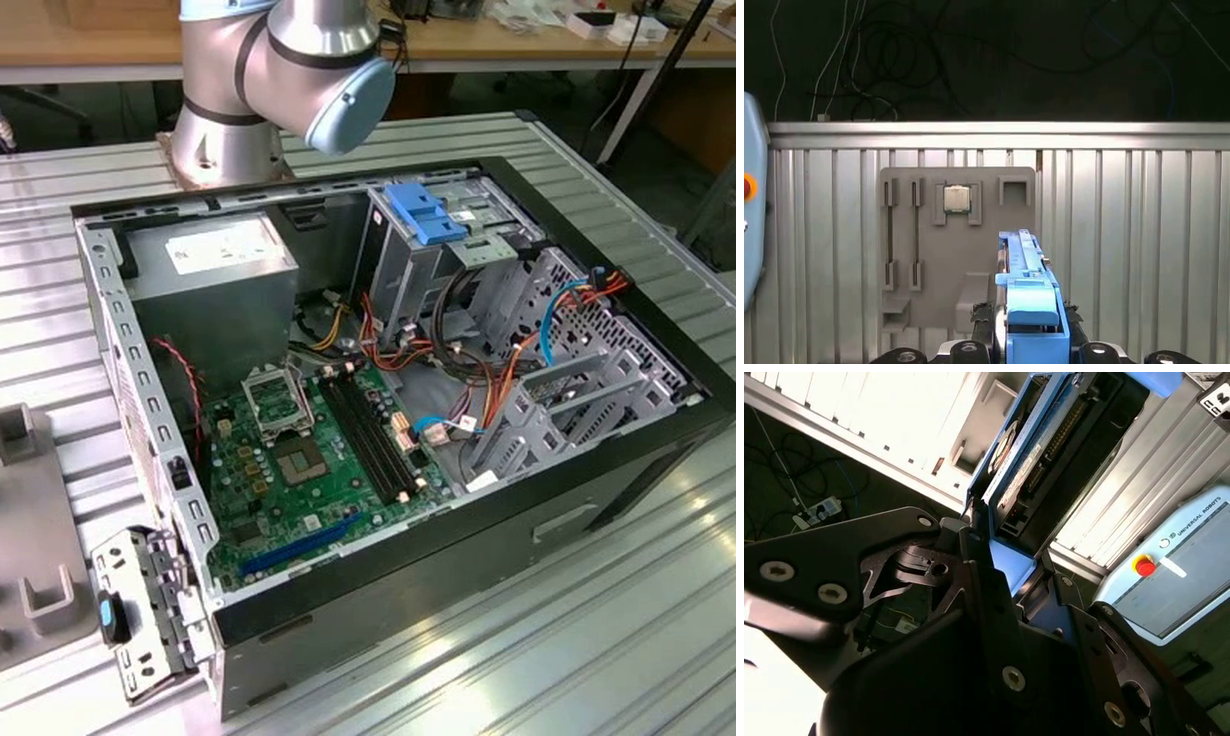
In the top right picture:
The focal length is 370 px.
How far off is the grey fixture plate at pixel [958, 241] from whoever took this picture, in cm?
Approx. 48.9 centimeters
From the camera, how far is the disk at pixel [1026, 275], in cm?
Approx. 15.4 centimeters
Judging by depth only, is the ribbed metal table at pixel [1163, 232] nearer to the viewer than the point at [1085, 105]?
Yes
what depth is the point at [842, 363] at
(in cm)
Approx. 51.1 centimeters
